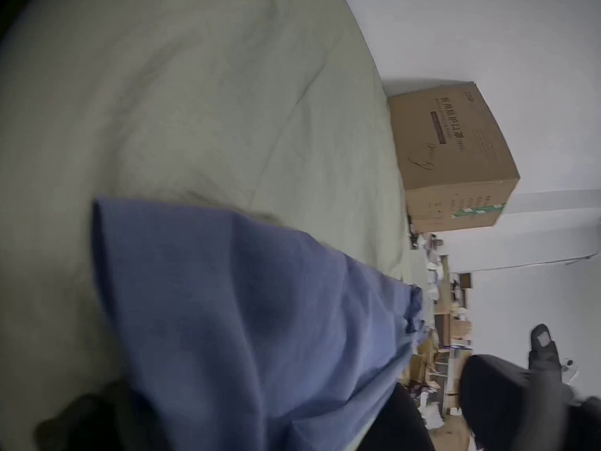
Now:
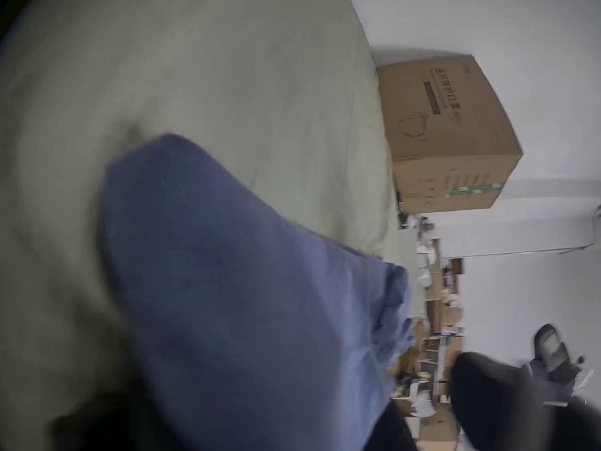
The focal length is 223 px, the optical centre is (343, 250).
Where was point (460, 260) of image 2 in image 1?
[468, 275]
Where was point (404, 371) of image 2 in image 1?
[414, 380]
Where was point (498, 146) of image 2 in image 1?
[498, 171]
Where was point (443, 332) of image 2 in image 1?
[452, 345]
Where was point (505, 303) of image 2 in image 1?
[512, 315]
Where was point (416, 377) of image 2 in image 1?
[426, 386]
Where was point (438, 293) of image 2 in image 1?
[447, 307]
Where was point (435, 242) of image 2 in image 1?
[443, 258]
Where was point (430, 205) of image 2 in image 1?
[438, 225]
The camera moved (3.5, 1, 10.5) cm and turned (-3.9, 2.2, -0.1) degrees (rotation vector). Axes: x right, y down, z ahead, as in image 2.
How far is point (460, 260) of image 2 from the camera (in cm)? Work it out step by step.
Same point in image 1: (468, 275)
Lens distortion: too large to triangulate
Depth by eye ≈ 287.1 cm
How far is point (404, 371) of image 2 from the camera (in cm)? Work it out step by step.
Same point in image 1: (414, 380)
Lens distortion: too large to triangulate
Depth by eye ≈ 130.0 cm
